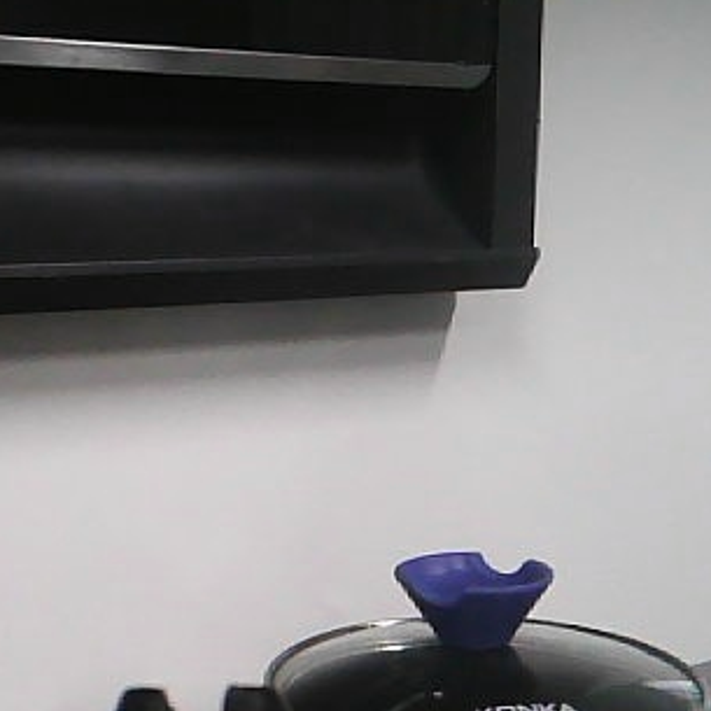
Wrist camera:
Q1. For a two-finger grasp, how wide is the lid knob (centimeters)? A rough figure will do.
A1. 5

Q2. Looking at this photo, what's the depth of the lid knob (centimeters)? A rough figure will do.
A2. 44

